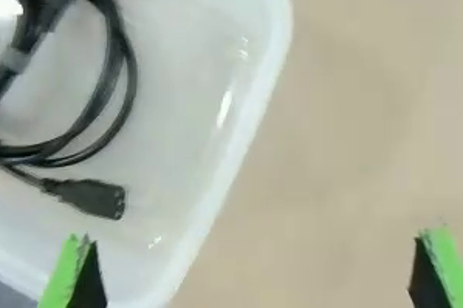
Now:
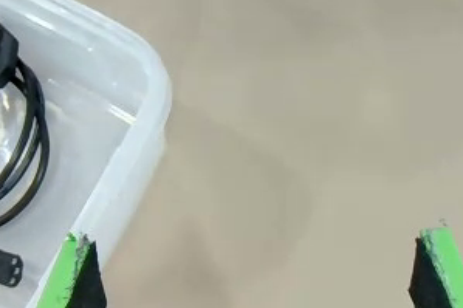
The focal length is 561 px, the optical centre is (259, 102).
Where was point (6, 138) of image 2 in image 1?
[86, 58]
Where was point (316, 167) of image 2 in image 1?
[415, 67]
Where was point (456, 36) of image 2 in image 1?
out of view
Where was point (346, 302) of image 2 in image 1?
[446, 202]
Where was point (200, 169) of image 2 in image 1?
[297, 73]
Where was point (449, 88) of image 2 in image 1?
out of view
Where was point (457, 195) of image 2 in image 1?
out of view
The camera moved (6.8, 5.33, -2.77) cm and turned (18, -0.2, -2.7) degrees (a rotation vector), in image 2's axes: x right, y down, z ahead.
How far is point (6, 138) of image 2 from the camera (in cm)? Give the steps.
Match in image 1: (86, 58)
Lens distortion: too large to triangulate
Depth ≈ 39.9 cm
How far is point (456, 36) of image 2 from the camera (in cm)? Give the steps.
Match in image 1: out of view, so can't triangulate
Depth ≈ 43.4 cm
